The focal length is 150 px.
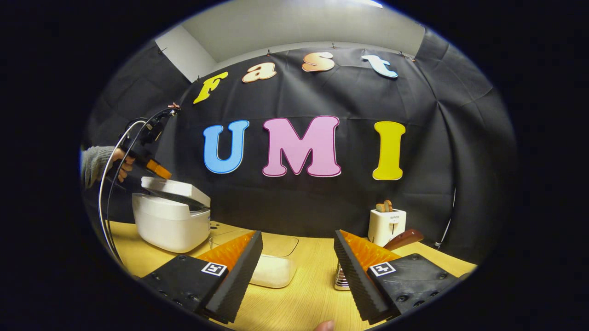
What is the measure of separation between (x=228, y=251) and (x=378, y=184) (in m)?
0.678

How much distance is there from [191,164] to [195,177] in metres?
0.107

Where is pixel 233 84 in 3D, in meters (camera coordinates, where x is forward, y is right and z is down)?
(0.790, -0.431, -0.667)

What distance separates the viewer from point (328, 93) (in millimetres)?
668

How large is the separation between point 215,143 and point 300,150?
49.9 cm

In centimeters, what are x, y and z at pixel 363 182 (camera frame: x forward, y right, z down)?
(62.4, 30.9, 6.7)

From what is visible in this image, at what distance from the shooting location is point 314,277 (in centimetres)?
29.4

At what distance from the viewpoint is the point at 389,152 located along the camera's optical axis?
58.9 cm

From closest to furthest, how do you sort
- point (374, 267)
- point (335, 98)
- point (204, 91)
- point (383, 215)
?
point (374, 267) → point (383, 215) → point (335, 98) → point (204, 91)

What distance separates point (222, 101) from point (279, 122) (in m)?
0.468

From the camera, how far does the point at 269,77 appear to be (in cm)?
74.6

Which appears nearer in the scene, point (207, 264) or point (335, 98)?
point (207, 264)

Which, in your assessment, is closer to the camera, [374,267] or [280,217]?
[374,267]

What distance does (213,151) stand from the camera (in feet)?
2.449

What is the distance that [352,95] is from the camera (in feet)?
2.090

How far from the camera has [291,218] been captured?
2.327 feet

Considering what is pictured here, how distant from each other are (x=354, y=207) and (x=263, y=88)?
0.896 m

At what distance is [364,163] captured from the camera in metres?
0.620

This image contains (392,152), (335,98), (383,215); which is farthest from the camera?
(335,98)

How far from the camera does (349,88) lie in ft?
2.105

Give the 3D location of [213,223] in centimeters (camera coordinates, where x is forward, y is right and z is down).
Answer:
(77.5, -52.7, 38.7)

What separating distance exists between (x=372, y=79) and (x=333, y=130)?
0.473 m

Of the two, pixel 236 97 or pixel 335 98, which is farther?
pixel 236 97
